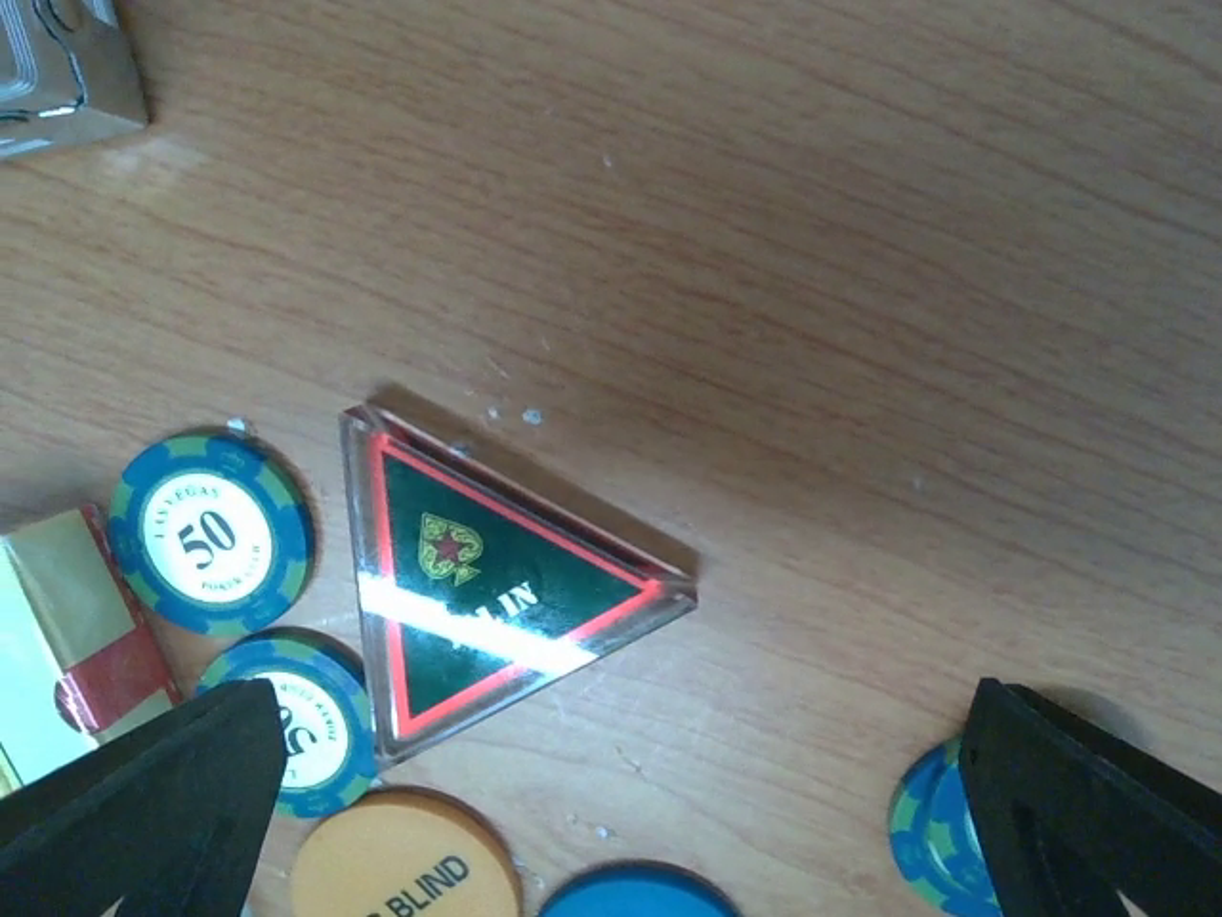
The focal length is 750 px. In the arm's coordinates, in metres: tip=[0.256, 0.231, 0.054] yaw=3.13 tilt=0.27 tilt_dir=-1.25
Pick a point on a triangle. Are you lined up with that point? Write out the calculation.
Triangle: at (487, 591)
Where the gripper would land: (642, 600)
Gap right in the picture ≈ -0.028 m
Gap up in the picture ≈ 0.001 m
Picture right, in the arm's axes = (cos(yaw), sin(yaw)) = (cos(3.13), sin(3.13)) = (-1.000, 0.012)
Picture up, in the arm's axes = (-sin(yaw), cos(yaw)) = (-0.012, -1.000)
Move = gap right × picture right + gap up × picture up = -0.028 × (-1.000, 0.012) + 0.001 × (-0.012, -1.000) = (0.028, -0.001) m
New position = tip + move = (0.256, 0.231) + (0.028, -0.001) = (0.284, 0.230) m
Distance to move = √(0.028² + (-0.001)²) = 0.028 m
Lined up (within 0.02 m)? 0.028 ≥ 0.02, so no
